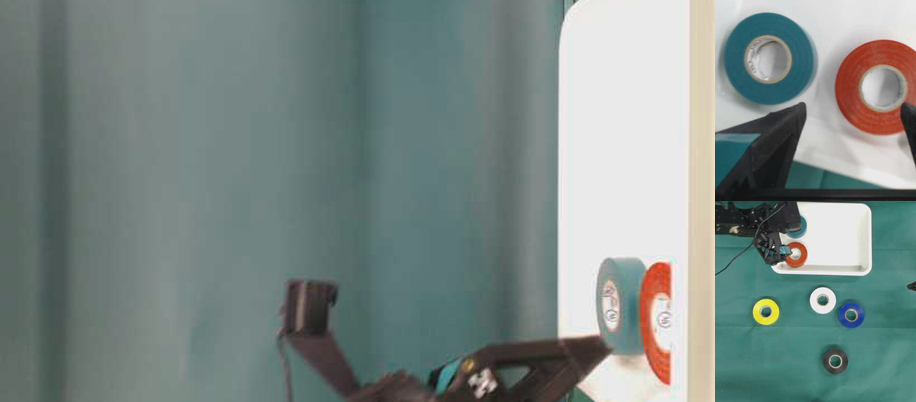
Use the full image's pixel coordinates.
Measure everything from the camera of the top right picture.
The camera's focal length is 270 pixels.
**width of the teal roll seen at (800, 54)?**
0.072 metres

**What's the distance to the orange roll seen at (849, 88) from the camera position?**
0.202 metres

